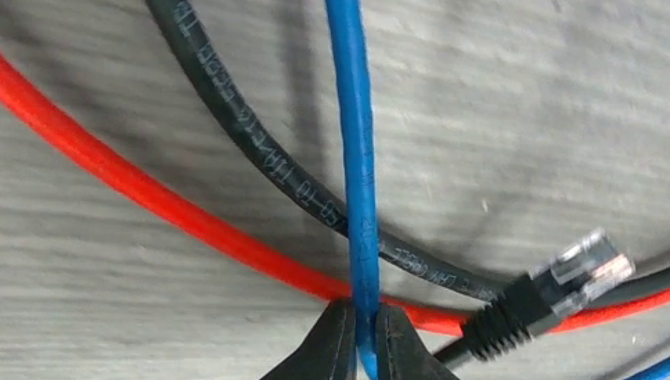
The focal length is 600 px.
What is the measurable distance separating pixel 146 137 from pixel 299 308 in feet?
0.186

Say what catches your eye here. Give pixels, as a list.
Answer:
- red cable (104,171)
- blue cable (353,114)

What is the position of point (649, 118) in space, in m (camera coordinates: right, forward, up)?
(0.086, 0.159, 0.019)

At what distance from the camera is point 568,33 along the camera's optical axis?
0.139 meters

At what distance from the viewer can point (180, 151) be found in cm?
12.2

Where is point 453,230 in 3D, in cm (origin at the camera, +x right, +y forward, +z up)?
(3.1, 15.4, -1.1)

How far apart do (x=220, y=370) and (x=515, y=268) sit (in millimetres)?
86

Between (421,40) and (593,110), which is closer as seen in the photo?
(421,40)

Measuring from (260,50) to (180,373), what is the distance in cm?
8.0

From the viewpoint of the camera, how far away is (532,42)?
13.7 centimetres

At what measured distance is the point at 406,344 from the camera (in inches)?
4.26

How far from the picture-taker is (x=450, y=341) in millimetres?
160

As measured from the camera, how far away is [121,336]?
0.136 m

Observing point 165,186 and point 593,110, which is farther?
point 593,110

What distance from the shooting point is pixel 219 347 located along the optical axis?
0.481 feet

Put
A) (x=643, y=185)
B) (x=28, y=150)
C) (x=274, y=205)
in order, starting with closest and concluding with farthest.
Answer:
(x=28, y=150) → (x=274, y=205) → (x=643, y=185)

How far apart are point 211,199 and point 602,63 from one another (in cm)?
9.9

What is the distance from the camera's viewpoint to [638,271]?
0.187m
